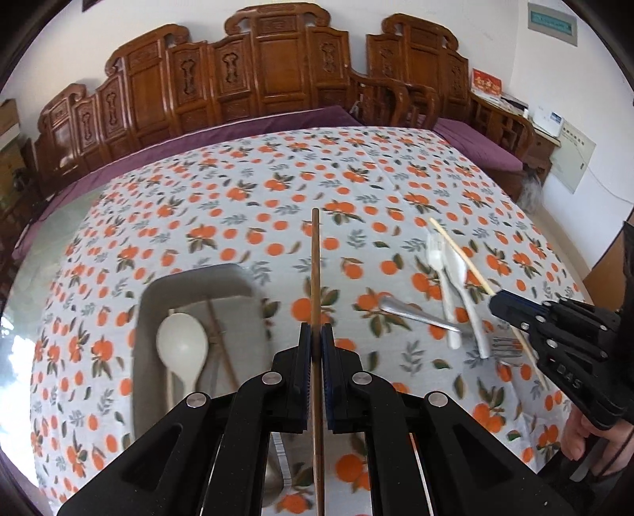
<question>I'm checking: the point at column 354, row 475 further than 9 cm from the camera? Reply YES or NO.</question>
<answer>YES</answer>
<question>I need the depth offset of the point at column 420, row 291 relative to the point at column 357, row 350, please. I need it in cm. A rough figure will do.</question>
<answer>4</answer>
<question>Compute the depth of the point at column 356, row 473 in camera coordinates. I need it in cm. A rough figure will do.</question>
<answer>15</answer>
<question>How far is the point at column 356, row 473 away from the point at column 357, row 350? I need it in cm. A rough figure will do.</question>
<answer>12</answer>
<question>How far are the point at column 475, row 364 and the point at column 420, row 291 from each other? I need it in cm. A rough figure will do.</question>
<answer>11</answer>
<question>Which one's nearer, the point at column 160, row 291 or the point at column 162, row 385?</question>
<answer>point at column 162, row 385</answer>
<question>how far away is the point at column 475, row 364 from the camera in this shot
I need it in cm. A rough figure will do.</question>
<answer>20</answer>
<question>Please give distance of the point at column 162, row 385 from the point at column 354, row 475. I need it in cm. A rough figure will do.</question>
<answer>20</answer>
